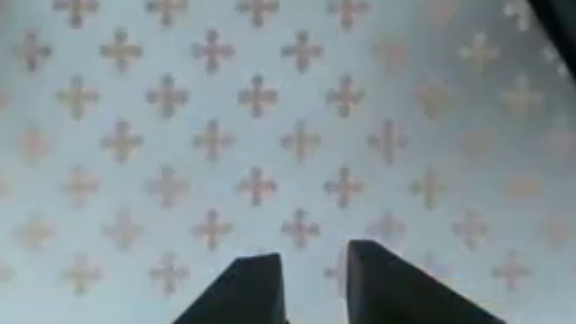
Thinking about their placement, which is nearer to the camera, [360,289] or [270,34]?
[360,289]

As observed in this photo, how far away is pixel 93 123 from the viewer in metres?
0.122

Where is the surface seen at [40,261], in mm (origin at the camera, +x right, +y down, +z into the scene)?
(-46, 19, 124)

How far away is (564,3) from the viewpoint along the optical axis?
12.7cm

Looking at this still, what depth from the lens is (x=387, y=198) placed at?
13.2cm

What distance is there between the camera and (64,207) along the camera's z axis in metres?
0.124

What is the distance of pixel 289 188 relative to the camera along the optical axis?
0.129 meters

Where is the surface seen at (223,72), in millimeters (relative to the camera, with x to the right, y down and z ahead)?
(-12, -16, 124)

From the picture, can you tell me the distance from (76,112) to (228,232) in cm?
3.6

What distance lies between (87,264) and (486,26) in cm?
8.7

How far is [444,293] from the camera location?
8.6 centimetres

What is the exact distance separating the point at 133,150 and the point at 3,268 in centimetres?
3.3

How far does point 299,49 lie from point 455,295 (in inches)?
2.27

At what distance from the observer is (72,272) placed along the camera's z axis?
0.412 feet

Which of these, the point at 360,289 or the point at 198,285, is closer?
the point at 360,289

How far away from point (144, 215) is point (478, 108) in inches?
2.61

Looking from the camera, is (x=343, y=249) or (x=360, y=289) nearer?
(x=360, y=289)

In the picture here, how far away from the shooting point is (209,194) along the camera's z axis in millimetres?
127

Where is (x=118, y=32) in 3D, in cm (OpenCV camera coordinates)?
(-3.1, -2.3, 12.0)

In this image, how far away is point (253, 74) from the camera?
12.5 centimetres
